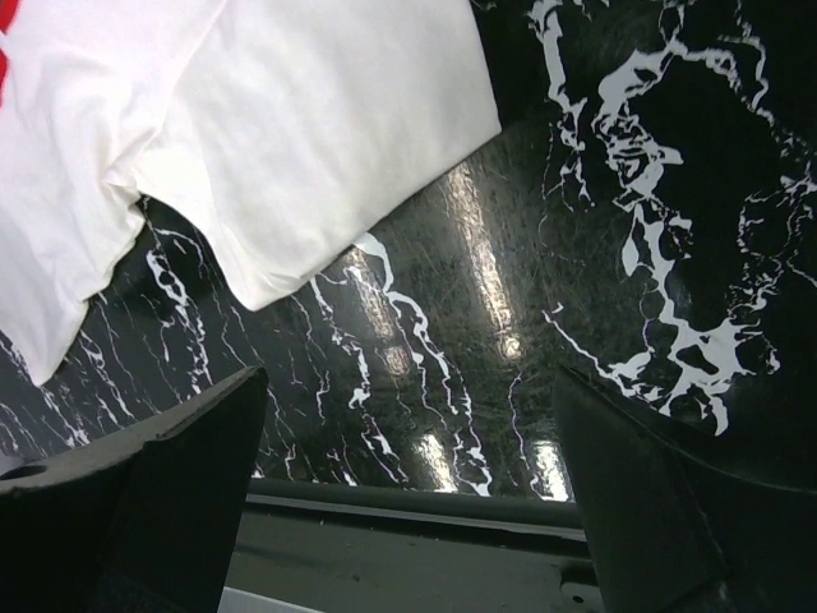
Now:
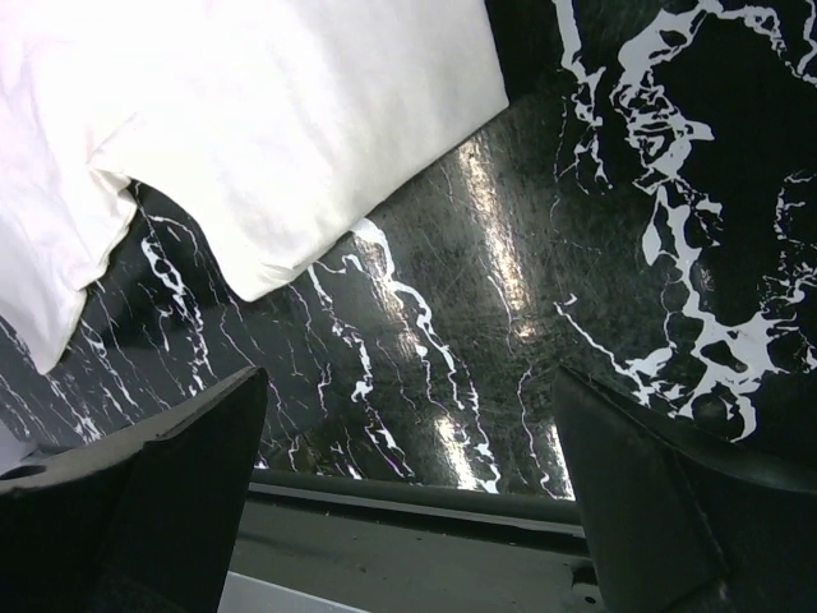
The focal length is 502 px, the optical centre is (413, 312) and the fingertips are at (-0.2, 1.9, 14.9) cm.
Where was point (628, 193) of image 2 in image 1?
[609, 210]
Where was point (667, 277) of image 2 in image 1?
[644, 287]
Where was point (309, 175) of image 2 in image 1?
[318, 191]
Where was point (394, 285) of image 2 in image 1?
[392, 295]
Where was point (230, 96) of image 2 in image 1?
[244, 118]
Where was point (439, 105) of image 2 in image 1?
[439, 129]
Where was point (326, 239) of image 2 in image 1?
[331, 250]
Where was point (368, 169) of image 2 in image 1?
[373, 185]
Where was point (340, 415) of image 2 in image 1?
[337, 422]
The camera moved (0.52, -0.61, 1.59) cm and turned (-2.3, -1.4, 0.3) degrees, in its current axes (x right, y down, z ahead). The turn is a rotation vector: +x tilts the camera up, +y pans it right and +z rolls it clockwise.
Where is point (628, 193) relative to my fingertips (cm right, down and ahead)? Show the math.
In image 1: (609, 210)
Lens distortion: small
Corrected for the turn = (609, 210) rotated by (2.3, 1.4, -0.3) degrees = (625, 187)
Disparity in y = 187 - 193 = -6 px, too small to triangulate
Depth by eye ~ 18.3 cm
Right of the camera = (x - centre x) * depth / focal length = (628 - 413) * 18.3 / 502 = 7.8 cm
Down from the camera = (y - centre y) * depth / focal length = (193 - 312) * 18.3 / 502 = -4.3 cm
Offset = (right, down, depth) - fingertips = (7.8, -4.3, 18.3) - (-0.2, 1.9, 14.9) = (8.0, -6.2, 3.4) cm
Between the fingers? no
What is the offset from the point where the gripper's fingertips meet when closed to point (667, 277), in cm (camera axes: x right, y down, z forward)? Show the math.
In image 1: (644, 287)
Lens distortion: small
Corrected for the turn = (644, 287) rotated by (2.3, 1.4, -0.3) degrees = (660, 265)
Disparity in y = 265 - 277 = -12 px
Pixels from centre = 265 - 312 = -47 px
Depth = (focal length * move down - pixels from centre * move ahead) / disparity = (502 * (-0.61) - (-47) * 1.59) / (-12) = (-306.22 - (-74.73)) / (-12) = -231.49 / (-12) = 19.3 cm
Right of the camera = (x - centre x) * depth / focal length = (667 - 413) * 19.3 / 502 = 9.8 cm
Down from the camera = (y - centre y) * depth / focal length = (277 - 312) * 19.3 / 502 = -1.3 cm
Offset = (right, down, depth) - fingertips = (9.8, -1.3, 19.3) - (-0.2, 1.9, 14.9) = (10.0, -3.2, 4.4) cm
Between the fingers? no
